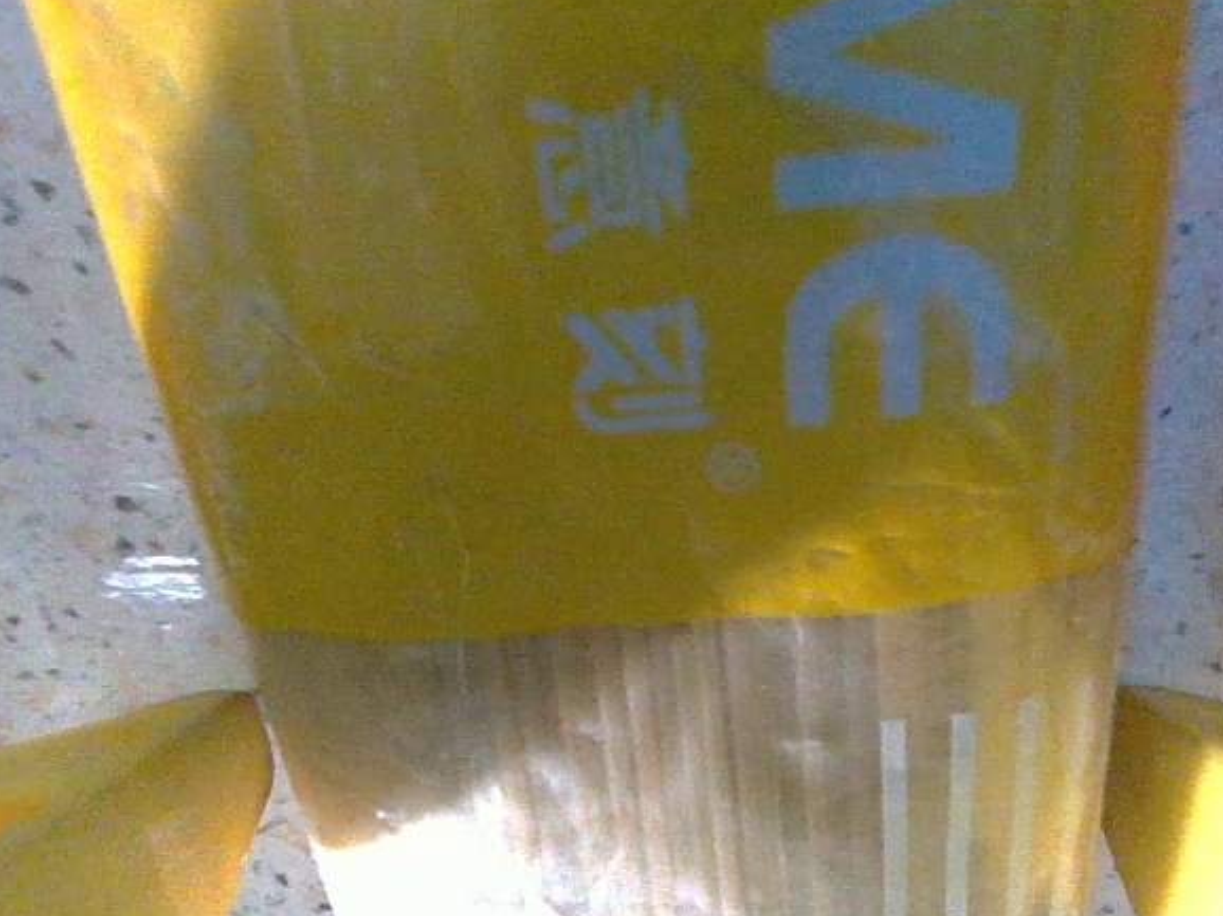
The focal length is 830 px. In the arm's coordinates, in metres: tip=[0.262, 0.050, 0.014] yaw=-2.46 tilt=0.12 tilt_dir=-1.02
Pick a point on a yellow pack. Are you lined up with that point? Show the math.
Yellow pack: at (597, 265)
Going straight down, the gripper lands at: (675, 730)
Offset right in the image ≈ -0.006 m
Offset up in the image ≈ 0.054 m
Image right, in the arm's axes = (cos(yaw), sin(yaw)) = (cos(-2.46), sin(-2.46)) = (-0.777, -0.630)
Image up, in the arm's axes = (-sin(yaw), cos(yaw)) = (0.630, -0.777)
Move = offset right × image right + offset up × image up = -0.006 × (-0.777, -0.630) + 0.054 × (0.630, -0.777) = (0.039, -0.038) m
Target = tip + move = (0.262, 0.050) + (0.039, -0.038) = (0.301, 0.012) m
Length of the move = √(0.039² + (-0.038)²) = 0.054 m
Lined up (within 0.02 m)? 0.054 ≥ 0.02, so no
